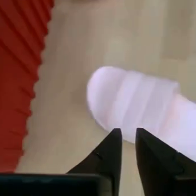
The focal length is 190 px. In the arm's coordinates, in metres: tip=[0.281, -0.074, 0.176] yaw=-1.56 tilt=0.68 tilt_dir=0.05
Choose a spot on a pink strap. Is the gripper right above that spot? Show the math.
Pink strap: at (136, 103)
Where the gripper would land: (116, 156)
Error right in the picture ≈ 0.026 m
Error up in the picture ≈ 0.065 m
Picture right, in the arm's axes = (cos(yaw), sin(yaw)) = (cos(-1.56), sin(-1.56)) = (0.011, -1.000)
Picture up, in the arm's axes = (-sin(yaw), cos(yaw)) = (1.000, 0.011)
Move = error right × picture right + error up × picture up = 0.026 × (0.011, -1.000) + 0.065 × (1.000, 0.011) = (0.065, -0.025) m
Target = tip + move = (0.281, -0.074) + (0.065, -0.025) = (0.346, -0.099) m
Distance to move = √(0.065² + (-0.025)²) = 0.070 m
Lined up (within 0.02 m)? 0.070 ≥ 0.02, so no
